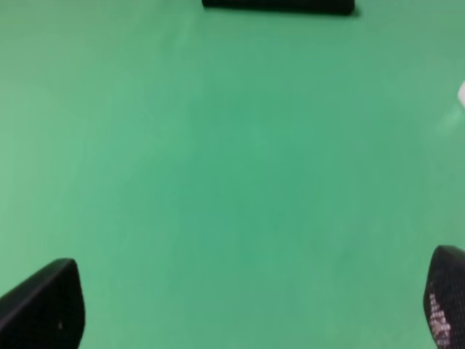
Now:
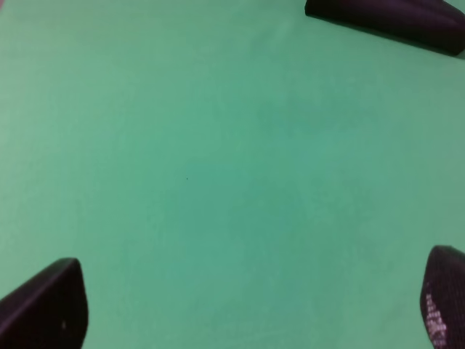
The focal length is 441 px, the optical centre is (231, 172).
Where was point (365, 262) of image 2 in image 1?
[309, 223]
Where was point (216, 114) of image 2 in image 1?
[142, 122]
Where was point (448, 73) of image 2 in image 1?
[344, 34]
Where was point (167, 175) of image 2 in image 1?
[108, 192]
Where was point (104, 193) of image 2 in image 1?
[49, 224]
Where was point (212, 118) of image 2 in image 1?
[138, 126]
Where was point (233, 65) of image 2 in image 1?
[146, 71]
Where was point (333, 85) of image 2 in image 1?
[244, 69]
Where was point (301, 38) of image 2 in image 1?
[205, 31]
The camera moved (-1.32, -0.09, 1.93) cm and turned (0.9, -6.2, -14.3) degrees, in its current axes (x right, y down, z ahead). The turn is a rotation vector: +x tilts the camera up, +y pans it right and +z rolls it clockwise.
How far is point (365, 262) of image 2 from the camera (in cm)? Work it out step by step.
Same point in image 1: (309, 223)
Lens distortion: small
With the camera's turn undone = (309, 223) rotated by (-0.9, 6.2, 14.3) degrees = (343, 255)
Disparity in x = 343 - 365 = -22 px
Pixels from centre = 343 - 231 = 112 px
Depth = (focal length * move right - pixels from centre * move ahead) / disparity = (441 * (-1.32) - 112 * 1.93) / (-22) = (-582.12 - 216.16) / (-22) = -798.28 / (-22) = 36.3 cm
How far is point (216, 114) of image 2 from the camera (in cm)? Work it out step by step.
Same point in image 1: (142, 122)
Lens distortion: small
With the camera's turn undone = (142, 122) rotated by (-0.9, 6.2, 14.3) degrees = (204, 115)
Disparity in x = 204 - 216 = -12 px
Pixels from centre = 204 - 231 = -27 px
Depth = (focal length * move right - pixels from centre * move ahead) / disparity = (441 * (-1.32) - (-27) * 1.93) / (-12) = (-582.12 - (-52.11)) / (-12) = -530.01 / (-12) = 44.2 cm
